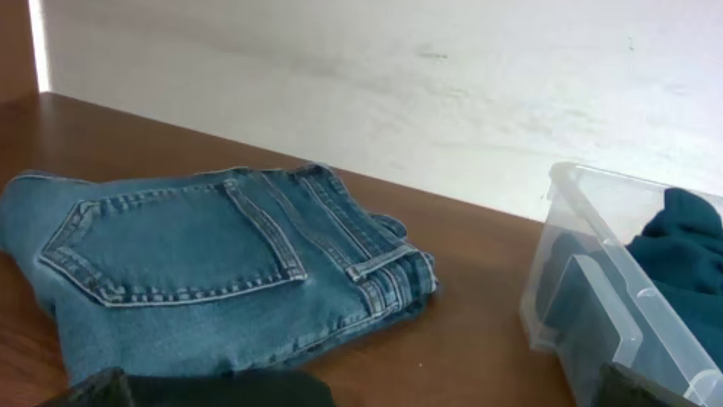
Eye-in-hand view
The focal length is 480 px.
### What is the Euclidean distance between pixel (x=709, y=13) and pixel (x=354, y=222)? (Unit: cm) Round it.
~43 cm

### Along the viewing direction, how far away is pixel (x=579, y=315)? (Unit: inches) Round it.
~13 in

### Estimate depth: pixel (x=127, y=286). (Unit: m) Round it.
~0.28 m

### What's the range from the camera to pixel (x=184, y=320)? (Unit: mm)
~276 mm

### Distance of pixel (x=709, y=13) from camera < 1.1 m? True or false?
true

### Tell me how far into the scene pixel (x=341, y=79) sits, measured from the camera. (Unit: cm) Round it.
~60 cm

